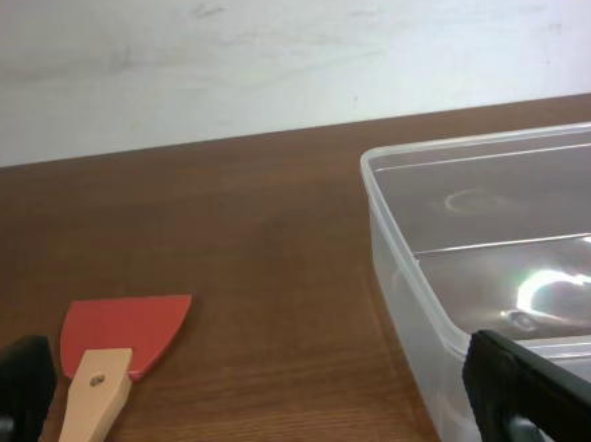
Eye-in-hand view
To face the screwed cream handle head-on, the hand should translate 4.0 inches to the left and 6.0 inches down.
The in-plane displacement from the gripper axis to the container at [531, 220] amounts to 8.6 inches to the right and 3.8 inches down.
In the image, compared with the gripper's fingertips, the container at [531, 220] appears higher.
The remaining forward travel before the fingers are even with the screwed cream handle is 5.0 inches.
